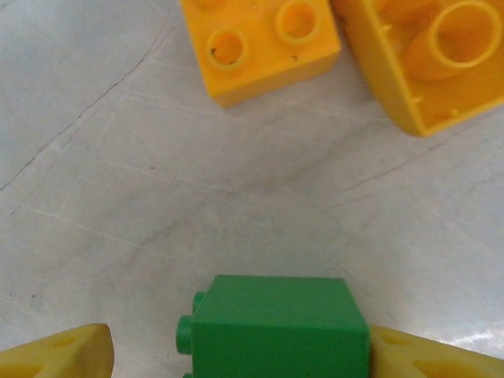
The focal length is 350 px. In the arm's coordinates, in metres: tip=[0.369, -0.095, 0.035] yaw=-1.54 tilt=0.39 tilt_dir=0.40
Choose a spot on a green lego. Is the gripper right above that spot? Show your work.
Green lego: pixel (277, 347)
Where the gripper would land: (226, 342)
Gap right in the picture: about 0.013 m
Gap up in the picture: about 0.008 m
Picture right, in the arm's axes = (cos(yaw), sin(yaw)) = (cos(-1.54), sin(-1.54)) = (0.031, -1.000)
Picture up, in the arm's axes = (-sin(yaw), cos(yaw)) = (1.000, 0.031)
Move = gap right * picture right + gap up * picture up = 0.013 * (0.031, -1.000) + 0.008 * (1.000, 0.031) = (0.008, -0.013) m
Target = tip + move = (0.369, -0.095) + (0.008, -0.013) = (0.377, -0.108) m
Distance to move = sqrt(0.008^2 + (-0.013)^2) = 0.015 m
Lined up (within 0.02 m)? 0.015 < 0.02, so yes
